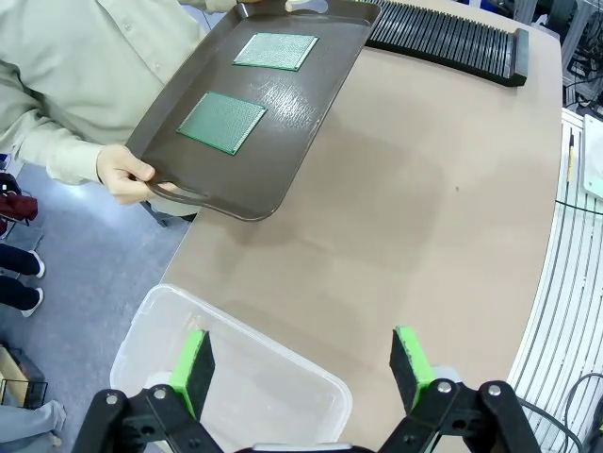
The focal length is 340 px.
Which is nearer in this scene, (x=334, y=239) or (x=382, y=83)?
(x=334, y=239)

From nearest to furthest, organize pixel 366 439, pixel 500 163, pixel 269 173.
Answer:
pixel 269 173, pixel 366 439, pixel 500 163

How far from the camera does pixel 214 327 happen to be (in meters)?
0.527

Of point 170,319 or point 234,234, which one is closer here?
point 170,319

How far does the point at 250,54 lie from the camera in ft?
1.584

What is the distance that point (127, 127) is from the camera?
0.541 metres

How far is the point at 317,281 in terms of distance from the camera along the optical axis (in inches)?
20.57

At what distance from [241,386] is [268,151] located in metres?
0.352

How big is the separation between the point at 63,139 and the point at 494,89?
79.5cm

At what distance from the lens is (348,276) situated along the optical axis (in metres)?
0.516

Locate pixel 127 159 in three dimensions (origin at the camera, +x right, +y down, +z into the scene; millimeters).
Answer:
(-231, -93, 403)

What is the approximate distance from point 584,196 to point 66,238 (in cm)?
243.7

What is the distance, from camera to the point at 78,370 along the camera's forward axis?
4.752ft

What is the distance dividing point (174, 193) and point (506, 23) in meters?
0.861

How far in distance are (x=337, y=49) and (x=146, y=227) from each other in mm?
1516

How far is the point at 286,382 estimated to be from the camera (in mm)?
476

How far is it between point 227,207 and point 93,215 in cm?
181.8

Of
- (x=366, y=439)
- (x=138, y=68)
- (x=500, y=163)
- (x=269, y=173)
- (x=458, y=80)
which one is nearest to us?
(x=269, y=173)

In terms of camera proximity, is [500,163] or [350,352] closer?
[350,352]

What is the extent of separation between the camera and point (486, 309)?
45.5cm

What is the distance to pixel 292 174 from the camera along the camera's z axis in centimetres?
37.4

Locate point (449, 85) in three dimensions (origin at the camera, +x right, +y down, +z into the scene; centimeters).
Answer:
(29.8, -29.2, 60.1)

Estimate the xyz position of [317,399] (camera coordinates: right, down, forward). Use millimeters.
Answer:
(23, 249, 459)
